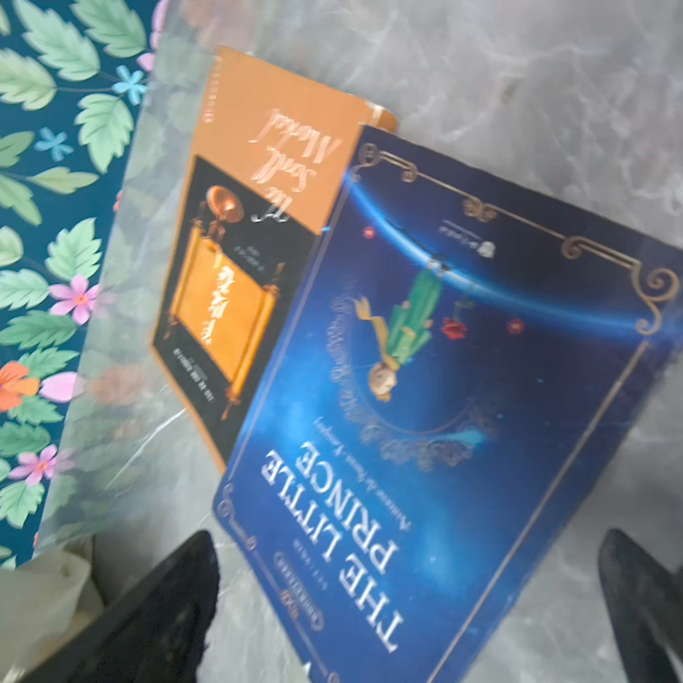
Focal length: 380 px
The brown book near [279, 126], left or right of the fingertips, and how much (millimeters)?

My estimate is 70 mm left.

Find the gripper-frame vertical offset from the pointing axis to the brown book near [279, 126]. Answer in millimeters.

It's 89 mm up.

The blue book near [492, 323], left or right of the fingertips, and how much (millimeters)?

My estimate is 32 mm right.

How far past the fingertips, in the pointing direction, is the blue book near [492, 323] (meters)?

About 0.061 m along the axis.

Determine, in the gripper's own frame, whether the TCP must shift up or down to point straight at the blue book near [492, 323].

Shift up.

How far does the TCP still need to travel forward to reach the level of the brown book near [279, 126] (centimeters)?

About 18.2 cm.

